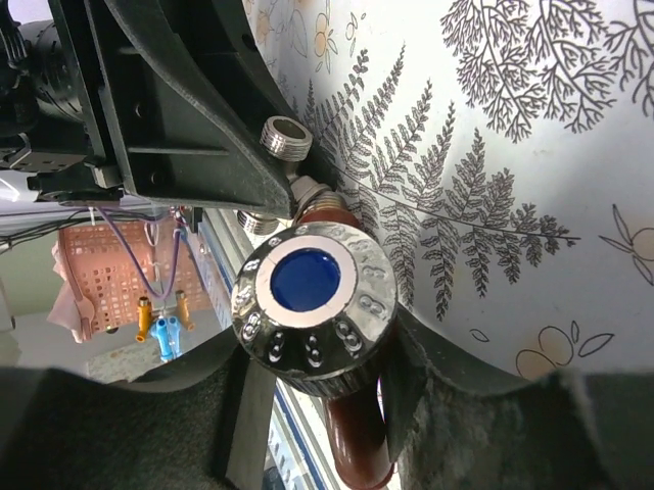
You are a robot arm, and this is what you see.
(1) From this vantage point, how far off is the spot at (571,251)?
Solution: Roughly 9.3 cm.
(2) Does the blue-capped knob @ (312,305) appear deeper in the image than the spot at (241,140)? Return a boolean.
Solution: False
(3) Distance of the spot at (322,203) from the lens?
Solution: Roughly 15.7 cm.
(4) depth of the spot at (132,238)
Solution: Roughly 88.0 cm.
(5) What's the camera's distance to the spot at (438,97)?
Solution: Roughly 12.1 cm.
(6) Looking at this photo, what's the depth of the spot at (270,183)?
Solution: Roughly 15.6 cm.
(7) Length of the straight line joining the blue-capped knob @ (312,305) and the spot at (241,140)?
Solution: Roughly 9.3 cm.
